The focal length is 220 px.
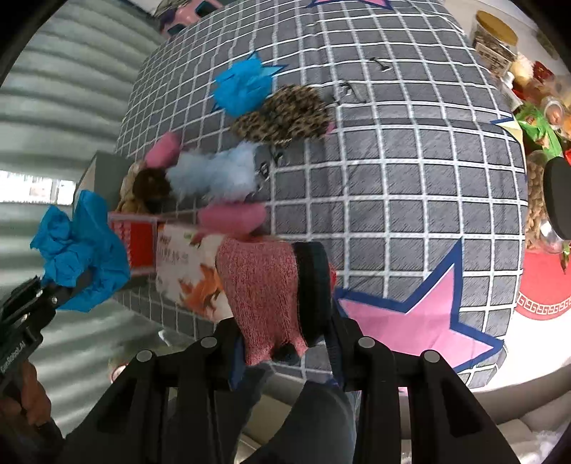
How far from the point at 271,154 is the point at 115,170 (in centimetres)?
32.8

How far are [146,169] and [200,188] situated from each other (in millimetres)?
120

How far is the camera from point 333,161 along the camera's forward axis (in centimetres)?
22.7

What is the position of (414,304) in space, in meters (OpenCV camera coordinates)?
(0.133, 0.064, 0.198)

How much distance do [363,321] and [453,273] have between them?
0.112 meters

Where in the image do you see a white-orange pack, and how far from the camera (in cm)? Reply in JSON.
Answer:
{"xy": [192, 271], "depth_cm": 21.8}

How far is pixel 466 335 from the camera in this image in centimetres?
17.1

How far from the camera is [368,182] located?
0.708 feet

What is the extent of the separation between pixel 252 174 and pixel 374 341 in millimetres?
217

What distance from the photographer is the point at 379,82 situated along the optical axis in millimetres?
200

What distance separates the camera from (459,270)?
17.9 centimetres

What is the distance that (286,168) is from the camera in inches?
9.77

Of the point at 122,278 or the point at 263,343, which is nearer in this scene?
the point at 263,343

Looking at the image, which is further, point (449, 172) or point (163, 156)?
point (163, 156)

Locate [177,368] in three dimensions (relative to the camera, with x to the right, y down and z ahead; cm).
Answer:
(-4.4, 4.9, 6.8)

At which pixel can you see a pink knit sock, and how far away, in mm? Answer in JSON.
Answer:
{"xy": [260, 285], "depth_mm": 93}

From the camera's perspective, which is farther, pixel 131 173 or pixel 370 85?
pixel 131 173

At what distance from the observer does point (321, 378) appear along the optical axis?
0.225 m

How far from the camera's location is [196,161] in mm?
250
